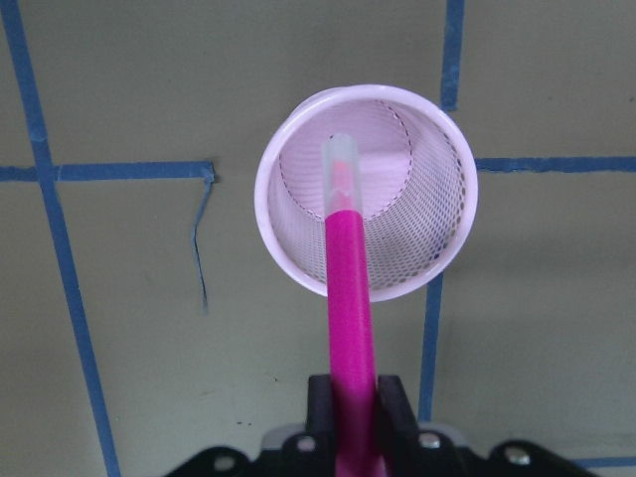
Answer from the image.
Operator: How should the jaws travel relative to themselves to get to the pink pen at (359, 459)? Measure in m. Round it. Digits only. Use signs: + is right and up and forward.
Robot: [+0.00, -0.01, -0.02]
